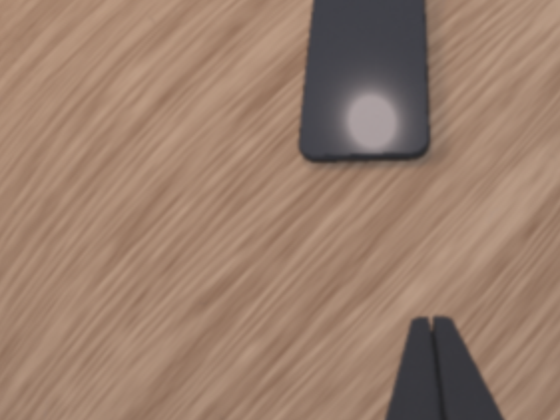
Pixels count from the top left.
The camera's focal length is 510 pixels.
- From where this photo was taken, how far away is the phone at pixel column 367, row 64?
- 11.1 inches.
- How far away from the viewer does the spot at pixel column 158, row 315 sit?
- 11.0 inches or so.
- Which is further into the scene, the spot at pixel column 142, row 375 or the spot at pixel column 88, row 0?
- The spot at pixel column 88, row 0.
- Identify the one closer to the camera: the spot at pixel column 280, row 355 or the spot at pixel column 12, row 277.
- The spot at pixel column 280, row 355, it seems.
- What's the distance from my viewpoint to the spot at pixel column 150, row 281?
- Somewhere near 11.3 inches.
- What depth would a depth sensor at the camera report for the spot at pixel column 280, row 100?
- Its depth is about 11.8 inches.
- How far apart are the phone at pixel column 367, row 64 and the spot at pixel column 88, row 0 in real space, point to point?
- I'd say 10.2 inches.
